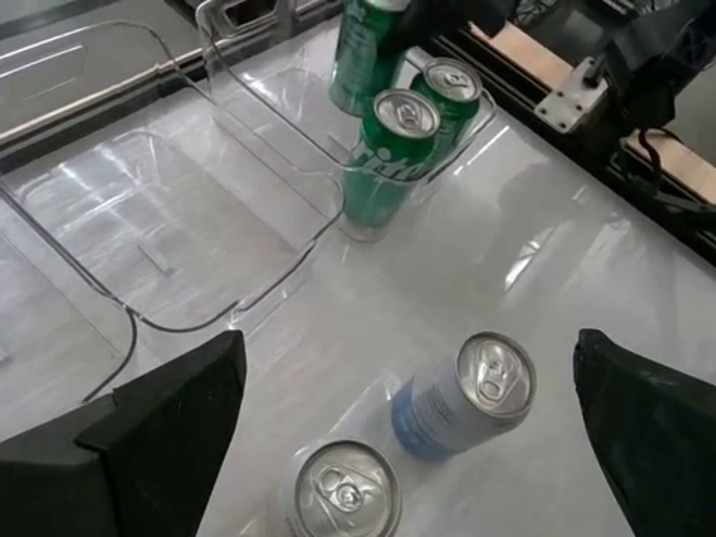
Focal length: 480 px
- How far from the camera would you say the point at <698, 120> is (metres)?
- 2.040 m
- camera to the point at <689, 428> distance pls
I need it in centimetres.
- 7.0 cm
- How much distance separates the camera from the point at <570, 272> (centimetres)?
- 51.5 cm
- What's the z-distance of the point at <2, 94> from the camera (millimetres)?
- 427 mm
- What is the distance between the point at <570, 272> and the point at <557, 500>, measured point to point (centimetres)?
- 23.5 cm
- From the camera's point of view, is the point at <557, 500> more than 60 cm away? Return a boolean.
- false
